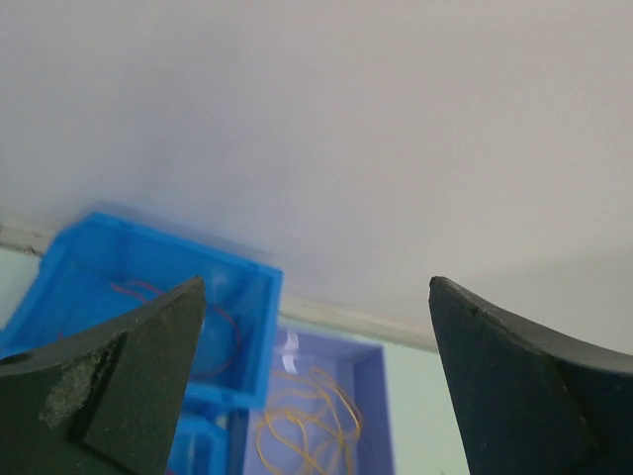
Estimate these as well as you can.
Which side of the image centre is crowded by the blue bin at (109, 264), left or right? left
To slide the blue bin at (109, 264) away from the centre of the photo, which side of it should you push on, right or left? right
